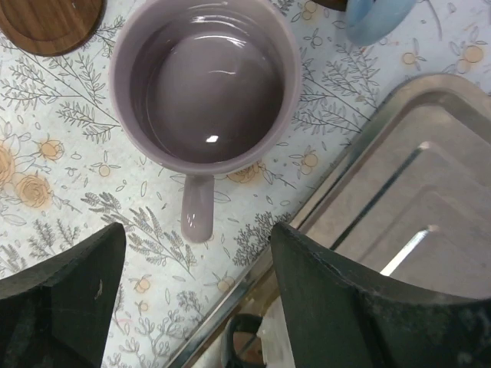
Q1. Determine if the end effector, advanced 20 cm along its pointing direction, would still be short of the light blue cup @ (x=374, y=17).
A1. no

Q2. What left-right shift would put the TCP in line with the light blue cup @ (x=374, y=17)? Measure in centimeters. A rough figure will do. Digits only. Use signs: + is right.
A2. +9

